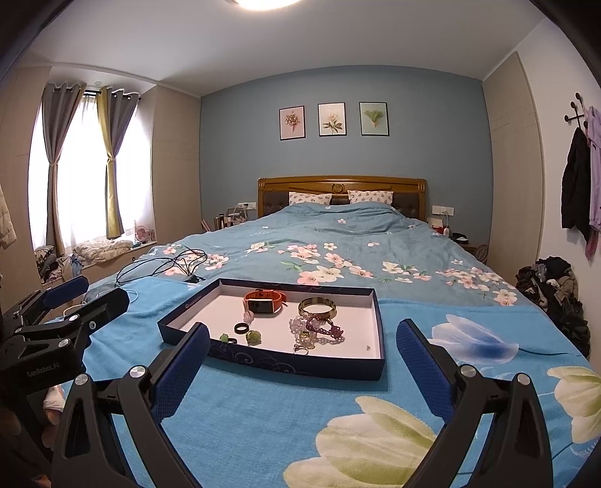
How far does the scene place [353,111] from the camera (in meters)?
2.016

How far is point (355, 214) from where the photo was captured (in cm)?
188.5

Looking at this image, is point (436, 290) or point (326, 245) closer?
point (436, 290)

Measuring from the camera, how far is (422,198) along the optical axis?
1.998 m

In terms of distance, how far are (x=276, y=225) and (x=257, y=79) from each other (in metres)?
2.039

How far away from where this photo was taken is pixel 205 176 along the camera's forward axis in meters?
2.729

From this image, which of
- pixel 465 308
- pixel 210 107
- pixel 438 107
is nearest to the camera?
pixel 465 308

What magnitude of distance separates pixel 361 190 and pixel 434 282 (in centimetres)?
167.7

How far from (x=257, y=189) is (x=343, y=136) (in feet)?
3.638

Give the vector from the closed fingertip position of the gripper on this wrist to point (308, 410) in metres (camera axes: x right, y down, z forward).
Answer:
(0.005, 0.106, 0.056)

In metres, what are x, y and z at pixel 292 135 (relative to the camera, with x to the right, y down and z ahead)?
(-0.098, -1.372, 2.276)

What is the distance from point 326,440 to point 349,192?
7.185 feet

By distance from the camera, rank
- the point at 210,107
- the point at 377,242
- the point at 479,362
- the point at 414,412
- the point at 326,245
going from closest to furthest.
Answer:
the point at 414,412 < the point at 479,362 < the point at 326,245 < the point at 377,242 < the point at 210,107

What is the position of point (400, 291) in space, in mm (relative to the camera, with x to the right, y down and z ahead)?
(272, 86, 591)

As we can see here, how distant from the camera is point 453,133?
176.0 centimetres

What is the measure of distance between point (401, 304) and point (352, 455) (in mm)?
279

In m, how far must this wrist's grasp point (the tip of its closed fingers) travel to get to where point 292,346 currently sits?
0.173

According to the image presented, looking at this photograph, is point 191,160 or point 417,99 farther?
point 191,160

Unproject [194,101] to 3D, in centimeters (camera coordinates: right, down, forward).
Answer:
(-144.6, -214.3, 231.4)

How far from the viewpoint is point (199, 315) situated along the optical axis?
13.91 inches

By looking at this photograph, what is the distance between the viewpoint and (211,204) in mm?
2807

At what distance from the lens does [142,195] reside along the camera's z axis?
82.53 inches

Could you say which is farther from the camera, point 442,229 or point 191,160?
point 191,160

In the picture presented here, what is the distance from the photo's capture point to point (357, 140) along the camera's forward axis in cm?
210.4

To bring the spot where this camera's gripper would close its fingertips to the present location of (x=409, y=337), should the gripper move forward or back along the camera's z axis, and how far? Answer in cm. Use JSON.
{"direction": "back", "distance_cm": 3.6}

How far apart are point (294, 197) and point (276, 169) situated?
465 millimetres

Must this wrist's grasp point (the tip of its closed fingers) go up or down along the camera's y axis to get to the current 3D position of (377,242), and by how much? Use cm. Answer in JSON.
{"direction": "up", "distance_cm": 13.1}
